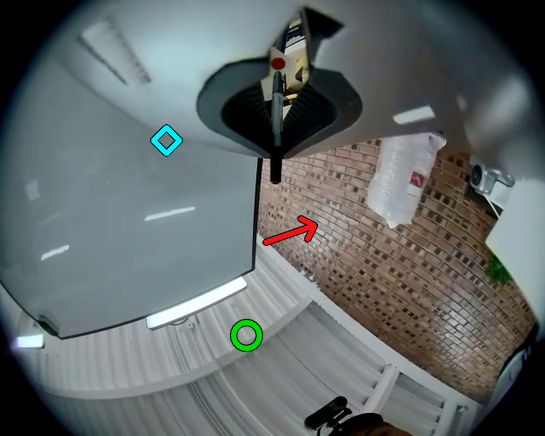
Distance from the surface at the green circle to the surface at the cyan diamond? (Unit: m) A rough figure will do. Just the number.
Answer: 1.8
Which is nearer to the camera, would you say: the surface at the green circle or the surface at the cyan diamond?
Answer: surface at the cyan diamond
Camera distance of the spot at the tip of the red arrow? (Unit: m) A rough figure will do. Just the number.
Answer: 1.2
